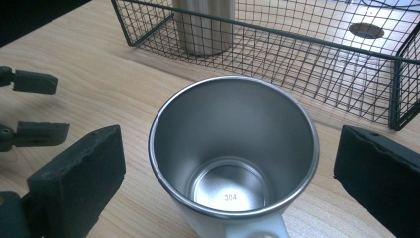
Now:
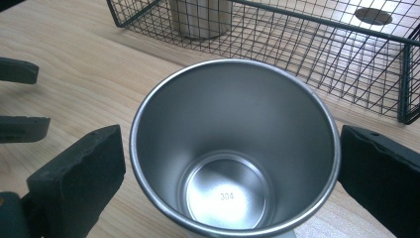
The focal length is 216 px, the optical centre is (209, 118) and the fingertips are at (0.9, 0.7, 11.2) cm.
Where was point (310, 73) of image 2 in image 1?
[306, 85]
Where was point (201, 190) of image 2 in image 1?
[207, 192]
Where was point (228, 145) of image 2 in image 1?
[232, 151]
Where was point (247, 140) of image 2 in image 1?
[248, 147]
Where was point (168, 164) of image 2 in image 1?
[179, 168]
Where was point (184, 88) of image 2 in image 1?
[191, 101]
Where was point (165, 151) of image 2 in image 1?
[177, 156]
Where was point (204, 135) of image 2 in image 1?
[209, 142]
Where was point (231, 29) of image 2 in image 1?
[232, 46]
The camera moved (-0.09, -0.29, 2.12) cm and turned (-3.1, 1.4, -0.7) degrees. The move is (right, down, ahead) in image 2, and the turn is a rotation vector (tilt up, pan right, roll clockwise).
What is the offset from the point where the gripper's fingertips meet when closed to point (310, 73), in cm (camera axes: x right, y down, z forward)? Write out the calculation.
In image 1: (306, 85)
Lens distortion: small
With the camera's turn undone = (306, 85) rotated by (3.1, -1.4, 0.7) degrees = (301, 75)
Parallax in x = 301 - 310 = -9 px, too small to triangulate
Depth ≈ 24.0 cm
Right of the camera = (x - centre x) × depth / focal length = (310 - 209) × 24.0 / 216 = 11.2 cm
Down from the camera = (y - centre y) × depth / focal length = (73 - 118) × 24.0 / 216 = -5.0 cm
From the fingertips = (right, down, depth) - fingertips = (11.2, -5.0, 24.0) - (0.9, 0.7, 11.2) = (10.3, -5.7, 12.8) cm
If I closed now, would that point be between the fingertips? no
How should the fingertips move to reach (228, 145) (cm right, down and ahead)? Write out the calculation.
In image 1: (232, 151)
Lens distortion: small
With the camera's turn undone = (232, 151) rotated by (3.1, -1.4, 0.7) degrees = (226, 139)
Parallax in y = 139 - 145 = -6 px, too small to triangulate
Depth ≈ 15.9 cm
Right of the camera = (x - centre x) × depth / focal length = (228 - 209) × 15.9 / 216 = 1.4 cm
Down from the camera = (y - centre y) × depth / focal length = (145 - 118) × 15.9 / 216 = 2.0 cm
From the fingertips = (right, down, depth) - fingertips = (1.4, 2.0, 15.9) - (0.9, 0.7, 11.2) = (0.5, 1.3, 4.7) cm
If I closed now, would that point be between the fingertips? no
